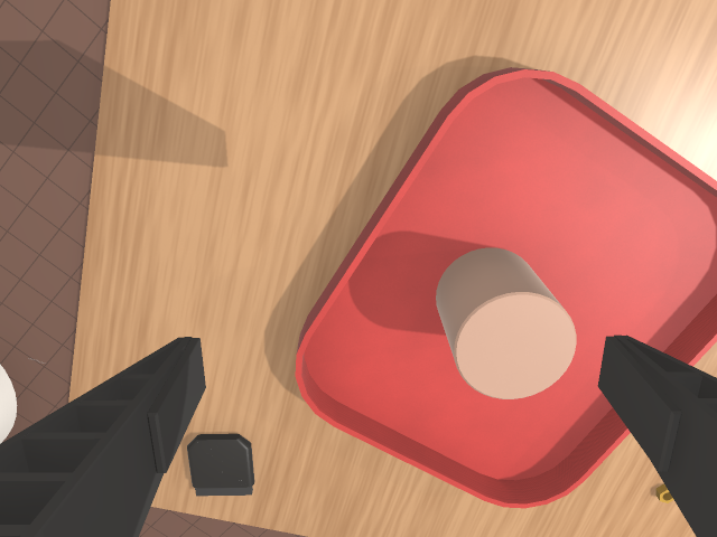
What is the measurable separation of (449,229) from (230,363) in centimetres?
13.8

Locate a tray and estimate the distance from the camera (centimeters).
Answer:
[570, 227], 28.3 centimeters

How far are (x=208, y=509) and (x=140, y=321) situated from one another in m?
0.131

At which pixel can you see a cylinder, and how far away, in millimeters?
(503, 324), 239 millimeters

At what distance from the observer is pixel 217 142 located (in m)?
0.268

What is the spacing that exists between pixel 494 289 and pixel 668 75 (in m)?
0.129

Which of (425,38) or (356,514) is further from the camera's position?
(356,514)

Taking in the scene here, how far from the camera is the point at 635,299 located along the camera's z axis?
0.298 metres

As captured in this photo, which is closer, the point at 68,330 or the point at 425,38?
the point at 425,38

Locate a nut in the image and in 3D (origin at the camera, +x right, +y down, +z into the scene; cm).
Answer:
(663, 493), at (18.4, 13.6, 34.3)

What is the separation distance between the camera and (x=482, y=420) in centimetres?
32.4

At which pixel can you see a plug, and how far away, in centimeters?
[221, 464], 32.7 centimeters

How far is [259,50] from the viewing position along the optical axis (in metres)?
0.253

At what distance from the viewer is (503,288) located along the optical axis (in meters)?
0.240

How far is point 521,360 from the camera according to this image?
24.5 cm

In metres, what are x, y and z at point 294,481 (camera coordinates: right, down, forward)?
(-0.039, 0.128, 0.342)

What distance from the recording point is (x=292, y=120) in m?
0.265

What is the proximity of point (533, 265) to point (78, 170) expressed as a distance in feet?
0.748

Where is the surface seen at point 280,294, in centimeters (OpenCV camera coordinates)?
(-4.0, 1.4, 29.7)

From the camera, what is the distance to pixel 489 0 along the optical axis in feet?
0.811
